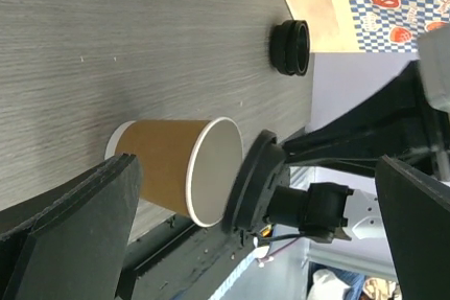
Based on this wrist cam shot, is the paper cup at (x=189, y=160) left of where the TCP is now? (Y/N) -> Y
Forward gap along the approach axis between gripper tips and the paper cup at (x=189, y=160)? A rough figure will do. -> Looks like 8 cm.
